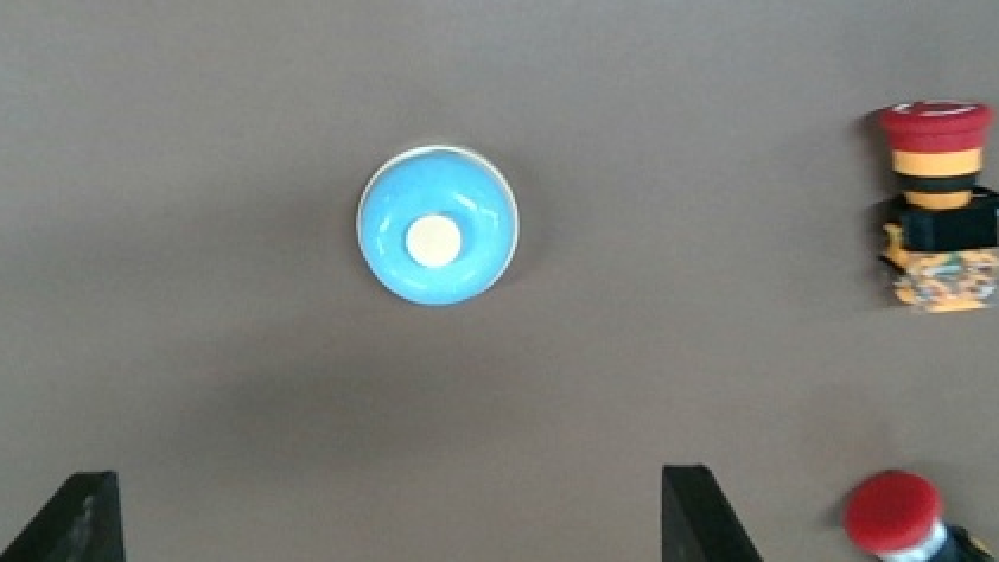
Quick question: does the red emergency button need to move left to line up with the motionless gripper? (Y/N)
Y
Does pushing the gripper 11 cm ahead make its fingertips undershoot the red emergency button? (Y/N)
Y
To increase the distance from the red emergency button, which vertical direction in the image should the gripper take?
down
